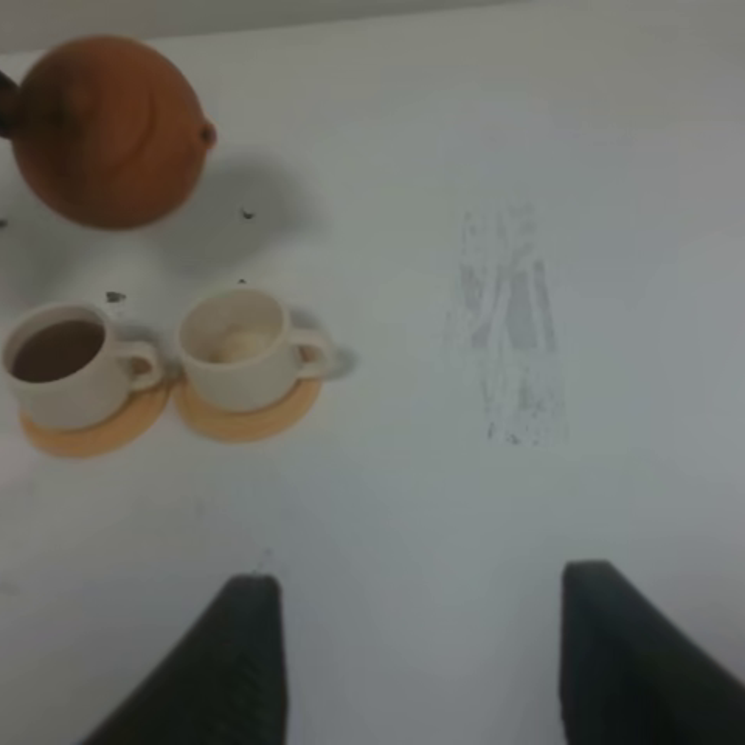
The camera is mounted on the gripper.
Question: How wide is the teacups from the gripper's point of view?
1) 38 mm 2) 18 mm
Answer: 1

Question: please estimate depth for the teacups
1) 324 mm 2) 158 mm
Answer: 1

